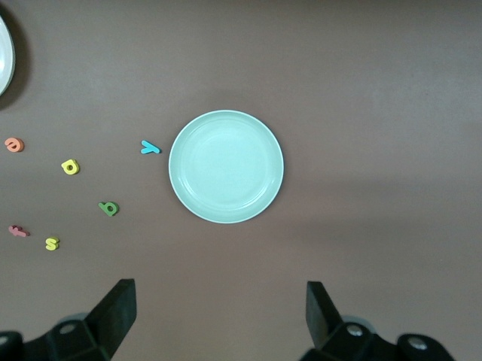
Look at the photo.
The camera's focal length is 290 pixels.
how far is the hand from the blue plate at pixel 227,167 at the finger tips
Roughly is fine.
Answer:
15in.
